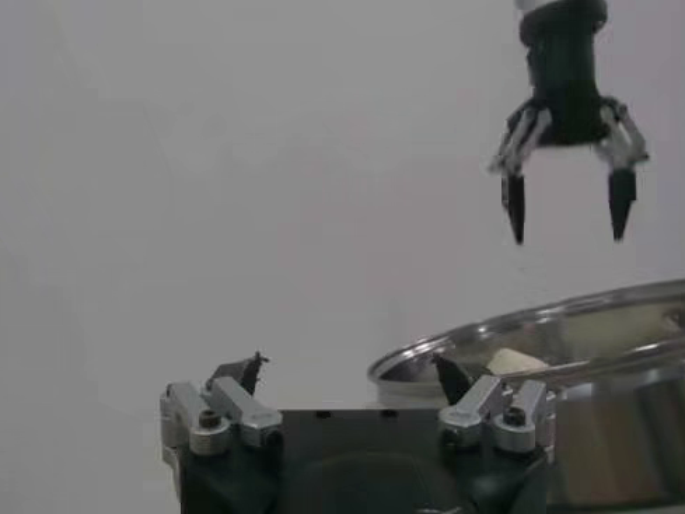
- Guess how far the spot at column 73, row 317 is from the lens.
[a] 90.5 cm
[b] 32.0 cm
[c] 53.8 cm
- c
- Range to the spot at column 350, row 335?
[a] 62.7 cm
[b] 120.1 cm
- a
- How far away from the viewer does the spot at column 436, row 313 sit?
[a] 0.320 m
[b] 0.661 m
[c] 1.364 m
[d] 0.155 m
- b
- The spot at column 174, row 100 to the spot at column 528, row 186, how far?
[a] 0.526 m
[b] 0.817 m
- a
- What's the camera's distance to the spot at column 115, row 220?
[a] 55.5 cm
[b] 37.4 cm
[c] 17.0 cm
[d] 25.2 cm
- a
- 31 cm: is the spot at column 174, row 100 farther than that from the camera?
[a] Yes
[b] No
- a
